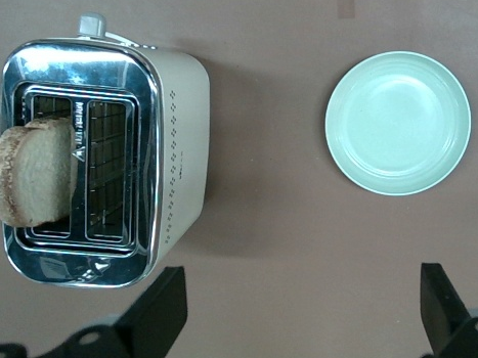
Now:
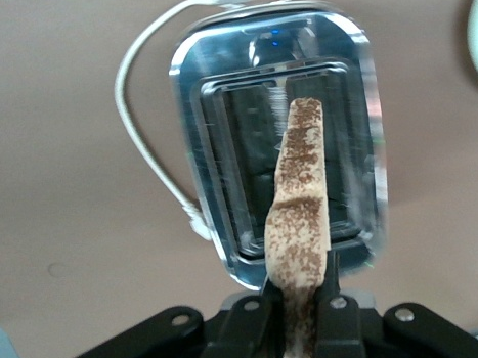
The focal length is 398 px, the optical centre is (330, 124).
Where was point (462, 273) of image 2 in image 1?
[294, 347]
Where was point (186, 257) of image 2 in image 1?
hidden
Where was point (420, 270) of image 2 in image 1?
[252, 330]
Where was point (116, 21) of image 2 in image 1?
[39, 32]
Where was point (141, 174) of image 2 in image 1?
hidden
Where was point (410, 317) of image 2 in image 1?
on the gripper
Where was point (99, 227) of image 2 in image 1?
out of view
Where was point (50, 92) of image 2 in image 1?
out of view
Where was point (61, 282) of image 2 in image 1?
out of view
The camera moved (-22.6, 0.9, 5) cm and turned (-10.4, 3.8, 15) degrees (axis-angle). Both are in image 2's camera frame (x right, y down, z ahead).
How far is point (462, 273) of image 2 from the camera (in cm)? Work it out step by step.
In image 1: (294, 347)
Lens distortion: small
Corrected for the turn = (294, 347) rotated by (10.4, -3.8, -15) degrees = (317, 266)
Shift in x = 317 - 462 = -145 px
Pixels from centre = 317 - 330 = -13 px
Depth = (focal length * move right - pixels from centre * move ahead) / shift = (398 * (-22.6) - (-13) * 5) / (-145) = (-8994.8 - (-65)) / (-145) = -8929.8 / (-145) = 61.6 cm
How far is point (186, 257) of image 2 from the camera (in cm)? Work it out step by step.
In image 1: hidden, so can't triangulate
Depth by eye: about 53.8 cm
